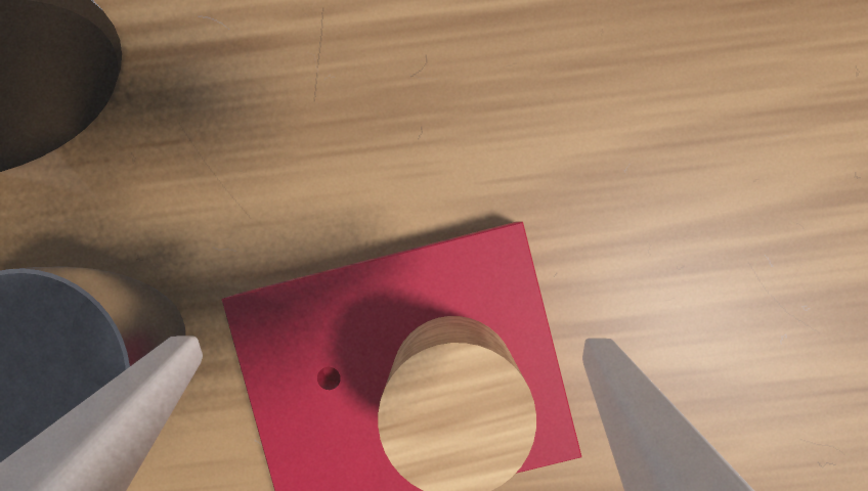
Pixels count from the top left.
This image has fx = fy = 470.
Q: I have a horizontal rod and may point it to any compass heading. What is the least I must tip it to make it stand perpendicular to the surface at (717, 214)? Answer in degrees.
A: 90°
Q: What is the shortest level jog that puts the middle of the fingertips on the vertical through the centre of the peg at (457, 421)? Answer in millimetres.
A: 31 mm
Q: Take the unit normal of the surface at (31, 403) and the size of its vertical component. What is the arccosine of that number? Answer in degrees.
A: 78°
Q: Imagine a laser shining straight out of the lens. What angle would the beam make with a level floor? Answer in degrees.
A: 87°
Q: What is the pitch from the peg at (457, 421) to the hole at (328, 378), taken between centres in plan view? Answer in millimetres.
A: 41 mm
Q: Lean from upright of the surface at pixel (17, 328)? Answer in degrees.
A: 14°
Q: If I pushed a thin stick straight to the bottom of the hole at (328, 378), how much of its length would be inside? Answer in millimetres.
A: 9 mm
